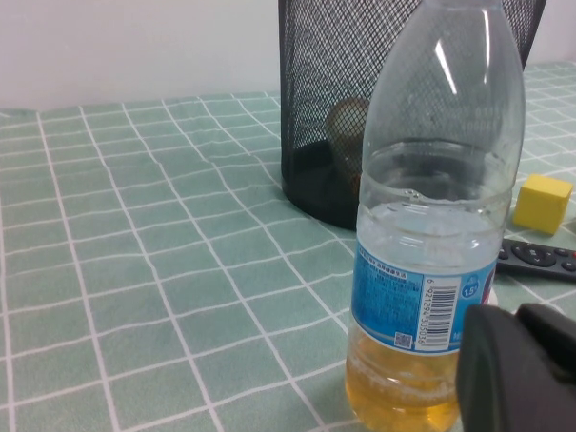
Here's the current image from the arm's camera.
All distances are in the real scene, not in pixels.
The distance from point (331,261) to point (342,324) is 7.2cm.
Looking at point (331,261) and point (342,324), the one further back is point (331,261).
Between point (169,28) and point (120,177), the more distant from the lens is point (169,28).
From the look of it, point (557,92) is 83.6cm from the camera.
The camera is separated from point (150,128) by 63.6cm.
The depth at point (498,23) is 20.3cm.
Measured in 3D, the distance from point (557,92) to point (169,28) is 54.8cm.
